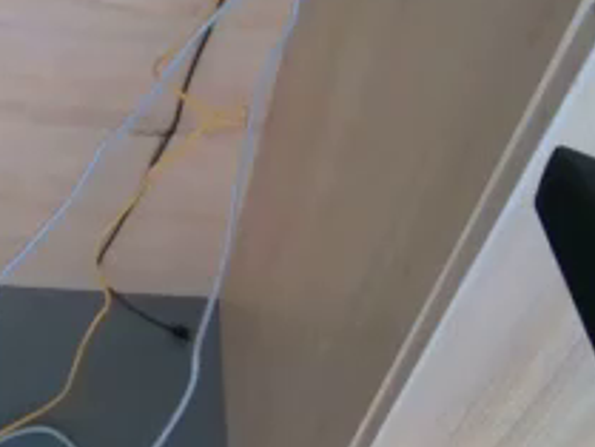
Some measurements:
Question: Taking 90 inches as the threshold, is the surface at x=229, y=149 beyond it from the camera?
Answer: no

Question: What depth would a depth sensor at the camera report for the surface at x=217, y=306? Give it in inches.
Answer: ~50 inches

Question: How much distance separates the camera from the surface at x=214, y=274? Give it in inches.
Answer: ~49 inches

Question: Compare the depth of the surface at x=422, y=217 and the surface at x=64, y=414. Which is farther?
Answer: the surface at x=64, y=414

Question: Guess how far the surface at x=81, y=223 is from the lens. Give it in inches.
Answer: ~46 inches

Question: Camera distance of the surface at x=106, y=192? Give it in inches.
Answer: ~44 inches

